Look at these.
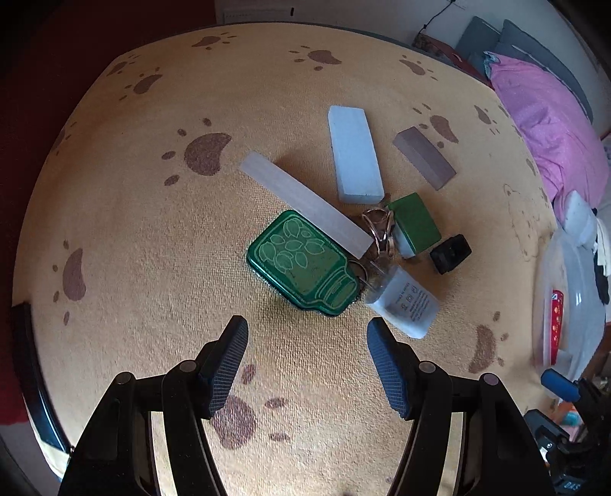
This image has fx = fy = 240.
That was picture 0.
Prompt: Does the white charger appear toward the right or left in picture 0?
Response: right

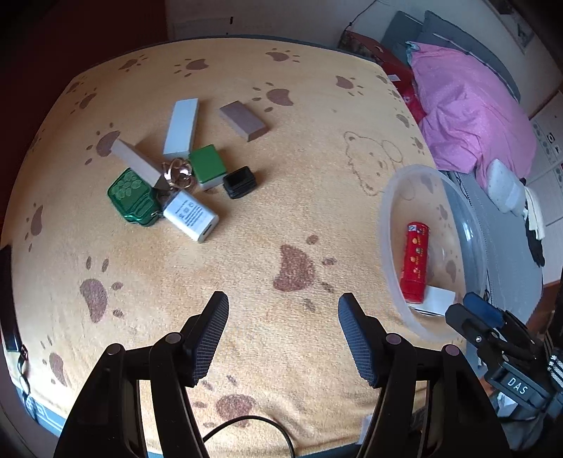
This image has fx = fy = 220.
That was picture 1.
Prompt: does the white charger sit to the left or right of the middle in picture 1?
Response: left

